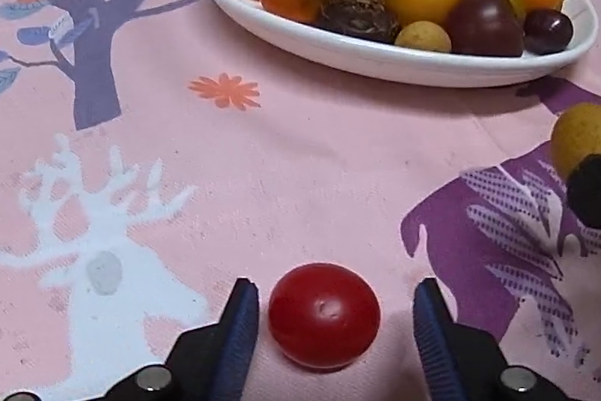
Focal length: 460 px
What's the grasp width for the red cherry tomato? Give it in metres.

0.03 metres

What distance separates the white oval plate from the camera? Give it in metres.

0.19 metres

Depth estimate for the red cherry tomato, please. Give it in metres.

0.12 metres

